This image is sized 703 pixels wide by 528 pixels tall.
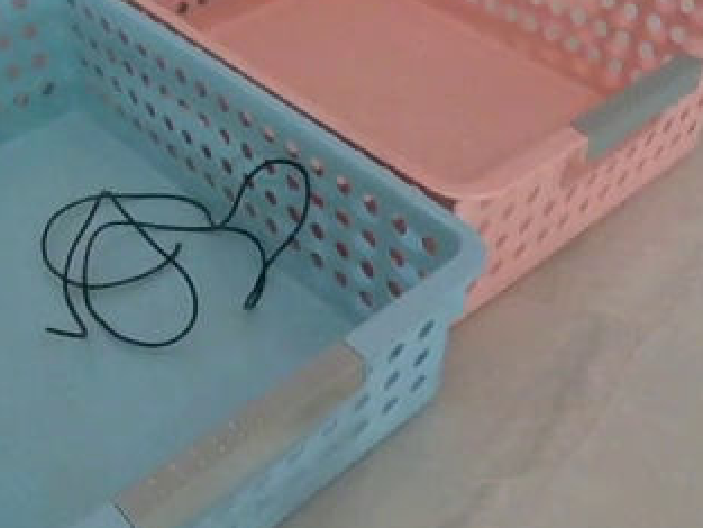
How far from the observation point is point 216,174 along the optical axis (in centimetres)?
40.3

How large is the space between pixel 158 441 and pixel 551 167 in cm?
18.0

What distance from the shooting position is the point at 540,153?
0.323m

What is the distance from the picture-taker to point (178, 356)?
0.359 metres

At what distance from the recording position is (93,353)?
1.184 ft

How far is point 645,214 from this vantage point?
422 mm

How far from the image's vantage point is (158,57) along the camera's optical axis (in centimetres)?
39.5

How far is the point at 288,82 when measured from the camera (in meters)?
0.503

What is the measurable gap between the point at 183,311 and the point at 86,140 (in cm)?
13.6

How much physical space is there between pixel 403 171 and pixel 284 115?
5.7cm

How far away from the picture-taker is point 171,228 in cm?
41.4

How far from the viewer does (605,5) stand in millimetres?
464

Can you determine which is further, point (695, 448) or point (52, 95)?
point (52, 95)

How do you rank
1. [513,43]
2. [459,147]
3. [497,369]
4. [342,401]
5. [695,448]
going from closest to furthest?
1. [342,401]
2. [695,448]
3. [497,369]
4. [459,147]
5. [513,43]

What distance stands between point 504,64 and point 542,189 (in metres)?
0.184

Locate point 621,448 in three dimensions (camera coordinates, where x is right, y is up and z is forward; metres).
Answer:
(0.102, -0.070, 0.327)

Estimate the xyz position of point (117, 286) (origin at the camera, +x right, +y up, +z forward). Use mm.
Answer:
(-102, -10, 388)

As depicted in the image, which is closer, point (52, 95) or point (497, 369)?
point (497, 369)

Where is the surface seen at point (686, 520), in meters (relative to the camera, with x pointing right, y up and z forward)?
(0.119, -0.091, 0.304)

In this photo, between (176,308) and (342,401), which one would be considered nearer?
(342,401)

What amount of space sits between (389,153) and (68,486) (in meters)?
0.167

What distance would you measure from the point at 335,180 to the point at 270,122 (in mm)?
39

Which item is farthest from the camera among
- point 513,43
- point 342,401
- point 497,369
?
point 513,43
